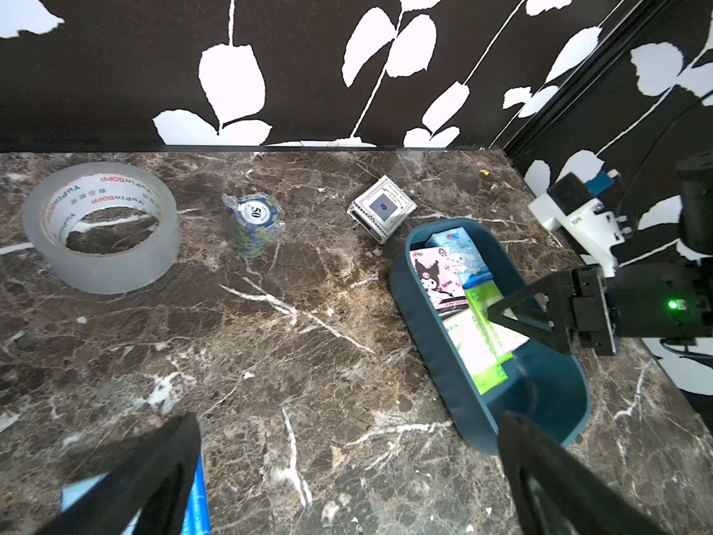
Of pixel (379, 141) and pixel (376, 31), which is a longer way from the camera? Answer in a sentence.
In terms of distance to the camera, between pixel (379, 141) and pixel (376, 31) the larger belongs to pixel (379, 141).

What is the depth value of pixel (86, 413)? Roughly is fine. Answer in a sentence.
Seen from the camera, pixel (86, 413) lies at a depth of 215 mm.

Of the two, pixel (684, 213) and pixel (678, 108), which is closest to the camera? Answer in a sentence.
Checking pixel (684, 213) against pixel (678, 108), the one with less depth is pixel (684, 213).

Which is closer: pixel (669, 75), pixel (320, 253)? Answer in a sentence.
Looking at pixel (669, 75) and pixel (320, 253), what sits nearer the lens is pixel (320, 253).

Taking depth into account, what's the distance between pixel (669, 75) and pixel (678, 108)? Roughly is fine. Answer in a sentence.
Pixel (669, 75) and pixel (678, 108) are 56 mm apart.

